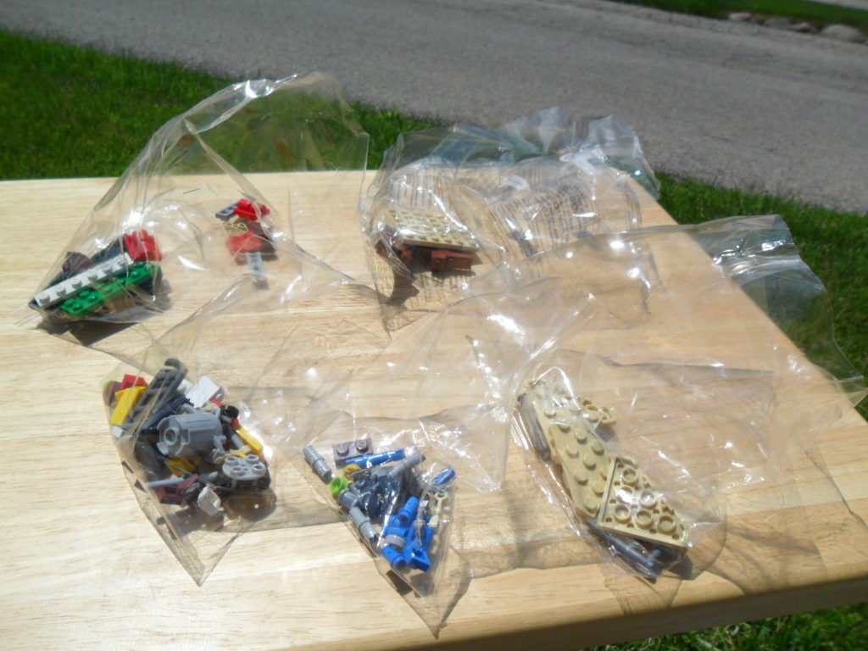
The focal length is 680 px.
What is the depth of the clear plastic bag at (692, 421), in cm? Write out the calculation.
Edge pixels: (699, 223), (696, 573)
Actual size ~ 14.4 cm
Size in pixels = sqrt((699 - 696)**2 + (573 - 223)**2) = 350 px
Depth = focal length * actual size / size in pixels = 680 * 14.4 / 350 = 28.0 cm
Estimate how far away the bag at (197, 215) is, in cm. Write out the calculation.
Edge pixels: (27, 301), (360, 187)
Actual size ~ 18.1 cm
Size in pixels = sqrt((360 - 27)**2 + (301 - 187)**2) = 352 px
Depth = focal length * actual size / size in pixels = 680 * 18.1 / 352 = 35.0 cm
